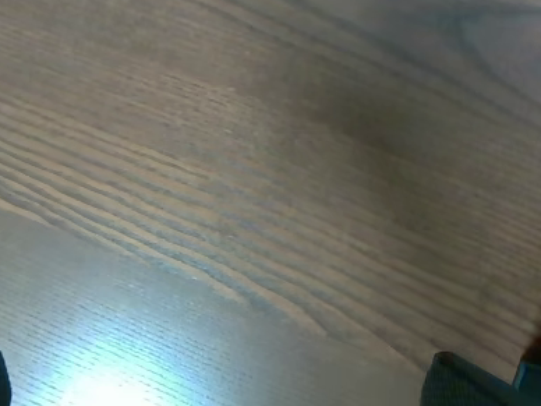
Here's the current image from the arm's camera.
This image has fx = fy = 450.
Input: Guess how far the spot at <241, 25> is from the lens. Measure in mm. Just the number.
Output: 350
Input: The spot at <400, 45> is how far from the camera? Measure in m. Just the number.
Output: 0.361
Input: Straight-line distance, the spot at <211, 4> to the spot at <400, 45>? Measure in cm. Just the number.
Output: 14.8
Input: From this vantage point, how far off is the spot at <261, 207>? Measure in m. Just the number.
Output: 0.337
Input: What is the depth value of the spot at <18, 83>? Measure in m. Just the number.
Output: 0.328
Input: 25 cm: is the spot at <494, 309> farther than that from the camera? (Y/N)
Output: Y
